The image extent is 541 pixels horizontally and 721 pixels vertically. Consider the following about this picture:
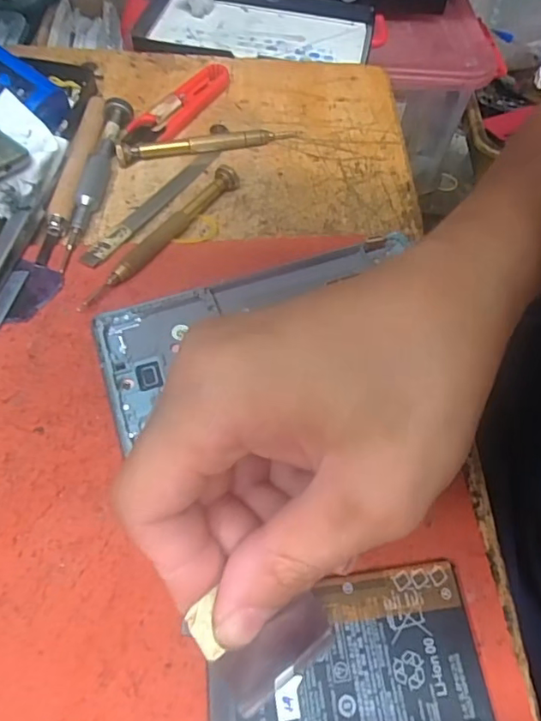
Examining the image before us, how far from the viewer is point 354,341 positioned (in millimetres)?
139

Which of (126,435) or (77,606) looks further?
(126,435)

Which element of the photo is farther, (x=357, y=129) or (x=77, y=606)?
(x=357, y=129)

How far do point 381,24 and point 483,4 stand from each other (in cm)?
20.2

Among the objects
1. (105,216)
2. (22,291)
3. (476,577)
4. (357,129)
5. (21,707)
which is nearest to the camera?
(21,707)

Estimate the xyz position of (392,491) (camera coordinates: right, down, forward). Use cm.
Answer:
(3.1, 3.3, 13.9)

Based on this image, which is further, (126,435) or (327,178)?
(327,178)

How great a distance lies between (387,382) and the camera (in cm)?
13.7

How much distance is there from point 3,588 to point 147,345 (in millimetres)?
101

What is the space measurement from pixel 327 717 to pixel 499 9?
2.148ft

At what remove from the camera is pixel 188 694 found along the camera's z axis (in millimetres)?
178

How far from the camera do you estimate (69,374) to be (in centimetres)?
22.9

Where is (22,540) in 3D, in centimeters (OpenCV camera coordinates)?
(-8.7, 6.3, 19.7)

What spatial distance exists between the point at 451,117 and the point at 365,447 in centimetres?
42.4

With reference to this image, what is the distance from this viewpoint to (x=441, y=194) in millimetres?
552

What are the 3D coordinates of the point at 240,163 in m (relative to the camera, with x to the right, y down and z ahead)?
(-0.018, -0.117, 0.305)

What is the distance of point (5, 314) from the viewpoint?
240 millimetres

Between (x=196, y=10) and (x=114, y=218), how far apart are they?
253 millimetres

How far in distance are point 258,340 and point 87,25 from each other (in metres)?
0.545

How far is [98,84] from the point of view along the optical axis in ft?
1.090

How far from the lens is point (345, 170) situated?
1.006ft

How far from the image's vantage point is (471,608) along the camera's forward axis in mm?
193

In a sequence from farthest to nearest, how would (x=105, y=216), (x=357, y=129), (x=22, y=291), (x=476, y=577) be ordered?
(x=357, y=129)
(x=105, y=216)
(x=22, y=291)
(x=476, y=577)
